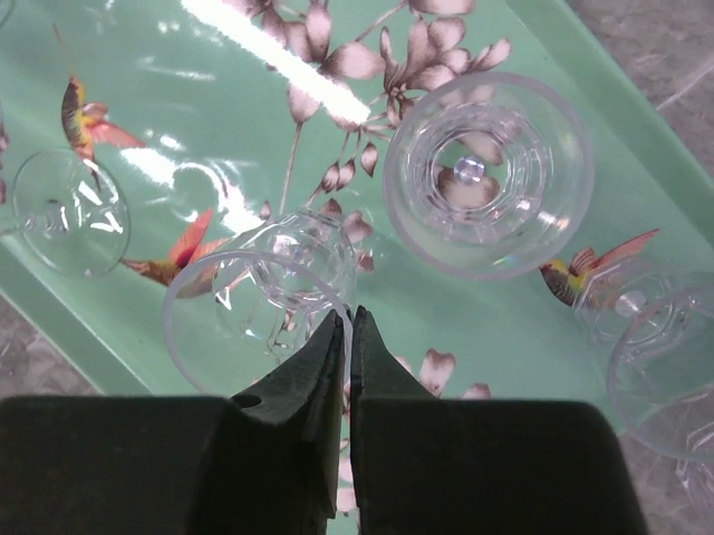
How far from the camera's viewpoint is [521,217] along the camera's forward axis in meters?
0.205

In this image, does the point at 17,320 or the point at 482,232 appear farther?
the point at 17,320

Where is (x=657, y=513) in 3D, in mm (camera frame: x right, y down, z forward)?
(159, 135, 237)

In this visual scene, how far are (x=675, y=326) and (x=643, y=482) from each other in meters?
0.095

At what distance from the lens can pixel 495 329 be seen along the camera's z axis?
0.222m

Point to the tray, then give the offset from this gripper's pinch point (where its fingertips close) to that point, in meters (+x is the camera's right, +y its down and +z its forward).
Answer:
(491, 323), offset (0.069, 0.011, 0.072)

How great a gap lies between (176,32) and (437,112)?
5.21 inches

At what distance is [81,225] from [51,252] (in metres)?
0.029

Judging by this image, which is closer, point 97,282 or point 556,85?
point 556,85

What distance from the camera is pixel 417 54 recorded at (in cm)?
19.5

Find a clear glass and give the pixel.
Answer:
(259, 292)

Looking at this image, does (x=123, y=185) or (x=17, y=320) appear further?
(x=17, y=320)

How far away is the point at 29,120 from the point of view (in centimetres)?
23.7

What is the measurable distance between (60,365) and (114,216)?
11.7cm

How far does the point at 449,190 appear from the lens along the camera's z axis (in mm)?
208

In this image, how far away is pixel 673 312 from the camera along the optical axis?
7.87 inches

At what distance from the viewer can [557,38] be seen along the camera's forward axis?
18.2cm

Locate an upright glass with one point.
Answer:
[488, 172]

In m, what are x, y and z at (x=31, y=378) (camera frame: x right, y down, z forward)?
(-0.224, 0.076, 0.292)

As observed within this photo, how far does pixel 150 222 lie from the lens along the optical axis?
0.240 meters
